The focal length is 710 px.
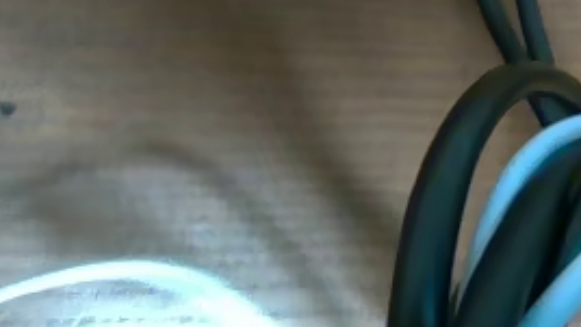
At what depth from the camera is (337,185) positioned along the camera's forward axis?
189mm

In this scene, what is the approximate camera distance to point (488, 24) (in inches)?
7.38

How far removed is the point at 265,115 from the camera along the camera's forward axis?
0.606 ft

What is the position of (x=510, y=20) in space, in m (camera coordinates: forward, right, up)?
(0.190, 0.062, 0.040)

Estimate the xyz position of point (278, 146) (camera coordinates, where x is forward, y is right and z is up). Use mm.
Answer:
(186, -2, 5)

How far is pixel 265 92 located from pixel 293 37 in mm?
16

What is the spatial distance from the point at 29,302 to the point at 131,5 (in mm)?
77

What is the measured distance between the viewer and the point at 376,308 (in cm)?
19.5

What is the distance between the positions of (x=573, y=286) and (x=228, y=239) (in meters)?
0.124

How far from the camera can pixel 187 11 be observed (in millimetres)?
179

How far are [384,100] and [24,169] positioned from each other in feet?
0.297

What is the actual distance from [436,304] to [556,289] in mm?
14

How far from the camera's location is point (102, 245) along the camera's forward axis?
18.4cm

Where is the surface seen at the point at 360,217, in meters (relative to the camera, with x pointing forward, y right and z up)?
(0.191, 0.020, -0.015)

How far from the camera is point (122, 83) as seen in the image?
180mm

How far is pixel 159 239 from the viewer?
185 millimetres

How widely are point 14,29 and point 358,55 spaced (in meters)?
0.083

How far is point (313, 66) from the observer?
0.606 ft
